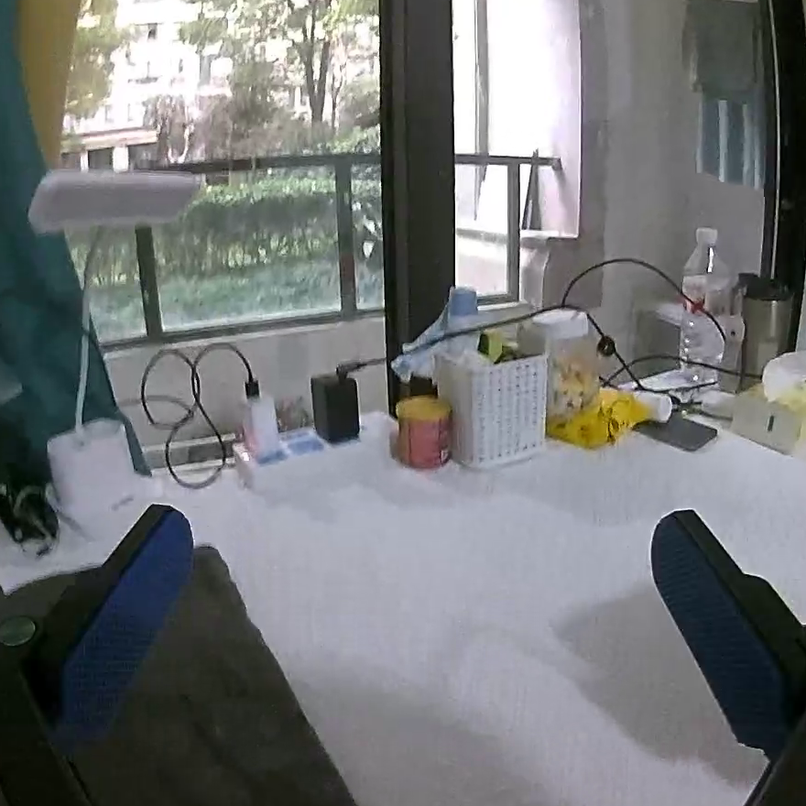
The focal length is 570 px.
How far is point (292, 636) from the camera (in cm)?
31.7
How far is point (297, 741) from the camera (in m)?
0.229
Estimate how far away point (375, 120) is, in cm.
56.2
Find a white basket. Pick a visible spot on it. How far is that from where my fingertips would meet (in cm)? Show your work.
Where the fingertips would meet: at (421, 506), depth ≈ 13.1 cm
White basket: at (500, 405), depth ≈ 51.7 cm
Ahead = object depth - fingertip depth = 51.7 - 13.1 = 38.6 cm
Right of the fingertips ≈ 7.2 cm
Down from the fingertips ≈ 0.8 cm
Straight-line distance = √(ahead² + right² + down²) = √(38.6² + 7.2² + 0.8²) = 39.3 cm
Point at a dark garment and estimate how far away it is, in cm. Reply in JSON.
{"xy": [215, 785], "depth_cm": 19.5}
